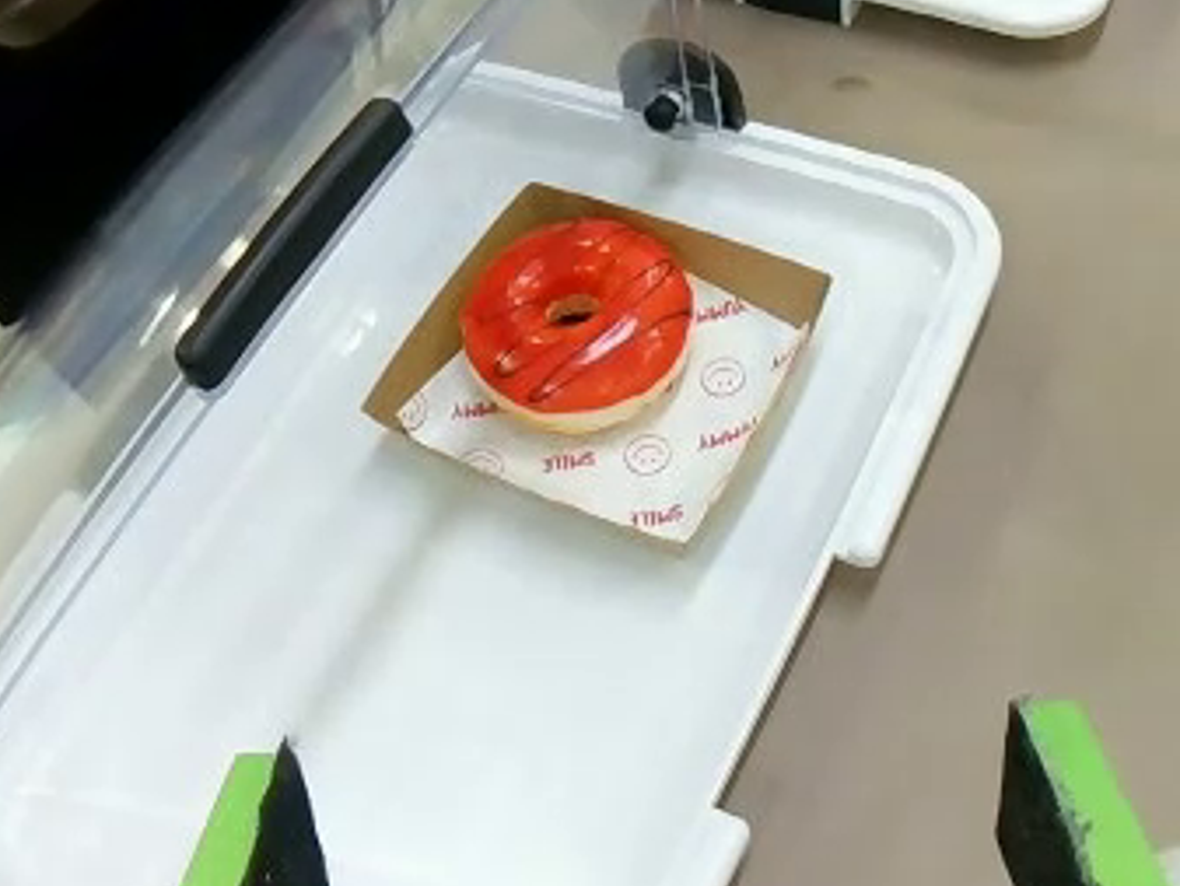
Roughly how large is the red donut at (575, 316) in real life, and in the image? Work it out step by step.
True size ≈ 8.8 cm
Edges: (487, 385), (673, 261)
Size in the image = √((673 - 487)² + (385 - 261)²) = 224 px
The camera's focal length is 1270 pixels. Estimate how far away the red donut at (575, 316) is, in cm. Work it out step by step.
Distance from the camera = focal length × true size / size in the image = 1270 × 8.8 / 224 = 49.9 cm
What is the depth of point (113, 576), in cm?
48.8
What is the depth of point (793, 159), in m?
0.539
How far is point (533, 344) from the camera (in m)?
0.483
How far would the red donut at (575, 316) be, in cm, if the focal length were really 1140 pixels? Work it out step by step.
Distance from the camera = focal length × true size / size in the image = 1140 × 8.8 / 224 = 44.8 cm
